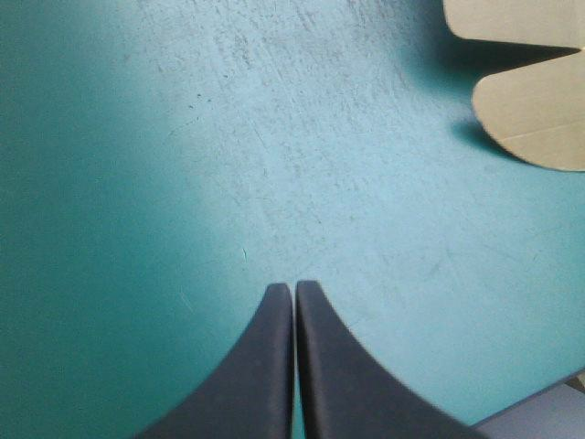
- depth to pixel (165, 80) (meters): 0.40
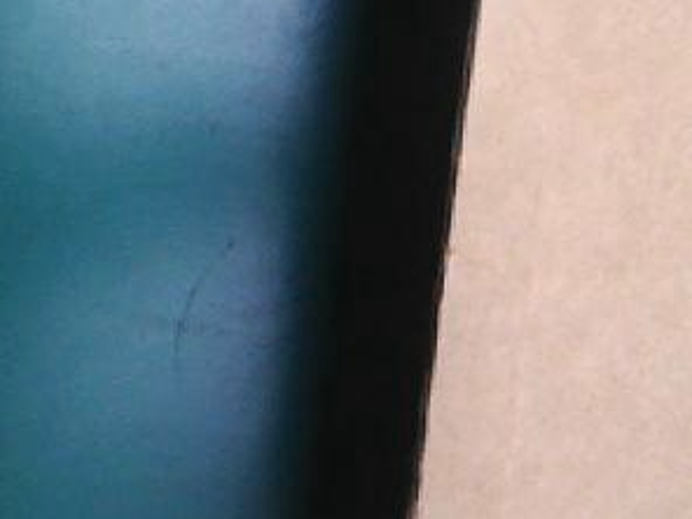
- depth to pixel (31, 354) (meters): 0.20
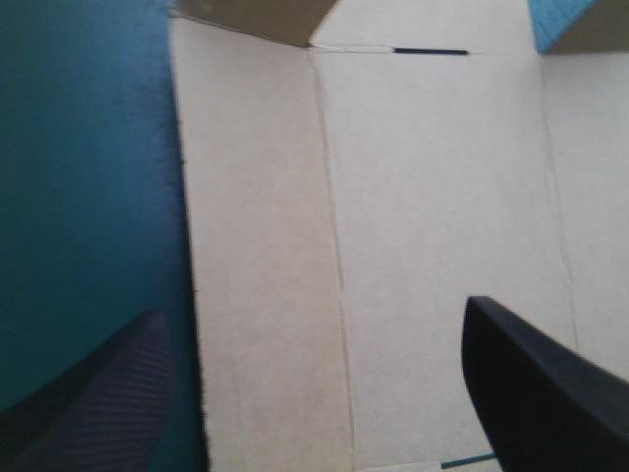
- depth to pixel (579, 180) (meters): 0.38
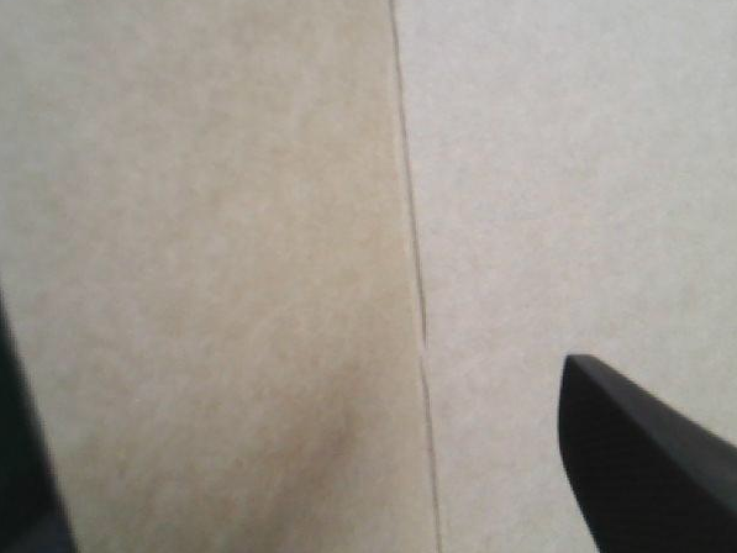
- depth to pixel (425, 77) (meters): 0.15
